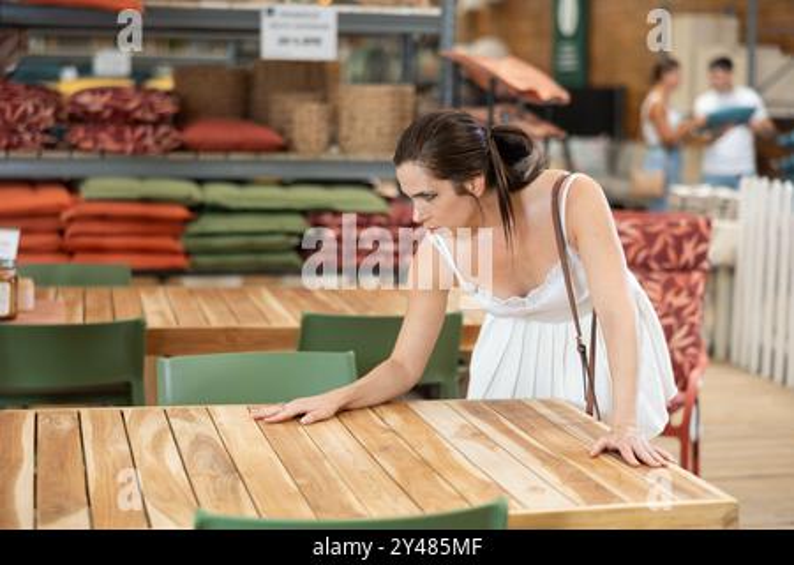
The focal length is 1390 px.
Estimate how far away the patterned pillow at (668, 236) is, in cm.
510.5
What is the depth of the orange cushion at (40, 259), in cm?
564.1
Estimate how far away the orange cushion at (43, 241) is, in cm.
564.1
